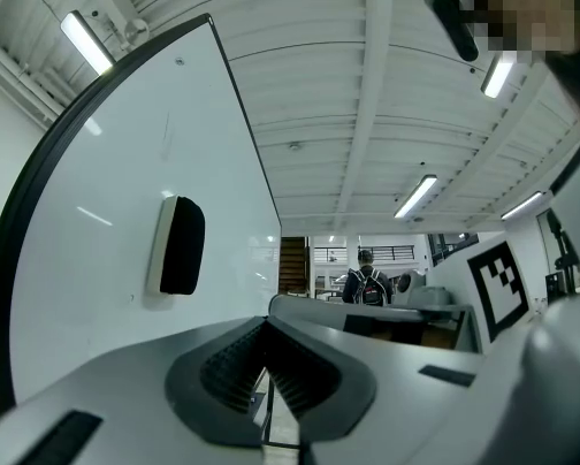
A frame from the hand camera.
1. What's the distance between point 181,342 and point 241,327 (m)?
0.035 m
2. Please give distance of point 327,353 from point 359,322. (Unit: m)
0.031 m
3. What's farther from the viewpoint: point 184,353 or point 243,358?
point 243,358
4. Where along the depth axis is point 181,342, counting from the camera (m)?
0.060 m
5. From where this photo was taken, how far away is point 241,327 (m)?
0.088 m
